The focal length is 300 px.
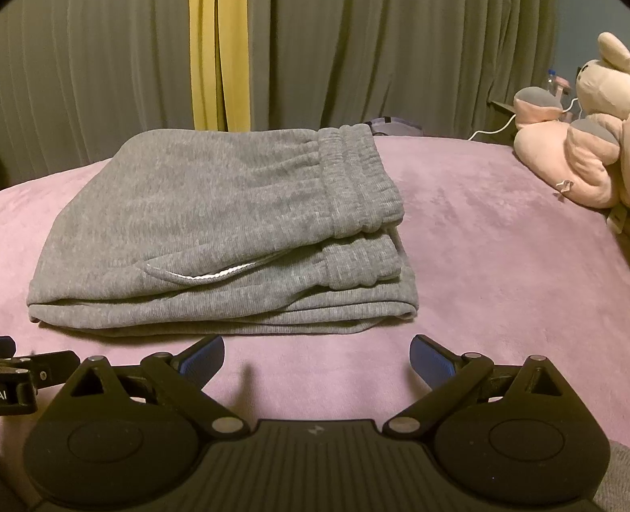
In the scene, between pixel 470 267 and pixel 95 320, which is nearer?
pixel 95 320

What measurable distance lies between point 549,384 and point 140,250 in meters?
0.234

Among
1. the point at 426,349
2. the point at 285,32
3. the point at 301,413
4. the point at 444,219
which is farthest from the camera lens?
the point at 285,32

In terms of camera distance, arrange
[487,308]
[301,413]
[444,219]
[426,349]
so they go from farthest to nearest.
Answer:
[444,219] > [487,308] > [301,413] > [426,349]

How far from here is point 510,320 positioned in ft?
0.692

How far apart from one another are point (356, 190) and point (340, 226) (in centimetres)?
3.2

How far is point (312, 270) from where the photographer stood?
190mm

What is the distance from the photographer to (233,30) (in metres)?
0.687

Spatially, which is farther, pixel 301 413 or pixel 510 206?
pixel 510 206

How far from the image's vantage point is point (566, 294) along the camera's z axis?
22.6cm

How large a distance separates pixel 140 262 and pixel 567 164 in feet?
1.913

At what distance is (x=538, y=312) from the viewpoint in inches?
8.44

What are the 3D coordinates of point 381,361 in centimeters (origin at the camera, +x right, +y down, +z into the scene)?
(4.5, 7.1, 19.0)

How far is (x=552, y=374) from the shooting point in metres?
0.063

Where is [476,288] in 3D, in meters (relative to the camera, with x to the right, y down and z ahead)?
(0.143, 0.029, 0.237)

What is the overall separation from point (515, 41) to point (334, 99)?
89.8cm

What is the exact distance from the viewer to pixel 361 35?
2.445 ft

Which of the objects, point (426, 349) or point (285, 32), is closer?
point (426, 349)

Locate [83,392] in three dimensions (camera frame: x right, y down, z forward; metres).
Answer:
(-0.067, 0.039, 0.060)

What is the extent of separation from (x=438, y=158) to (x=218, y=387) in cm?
42.4

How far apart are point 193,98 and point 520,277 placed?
0.916 meters

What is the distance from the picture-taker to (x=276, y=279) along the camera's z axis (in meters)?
0.188

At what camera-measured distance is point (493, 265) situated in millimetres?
257
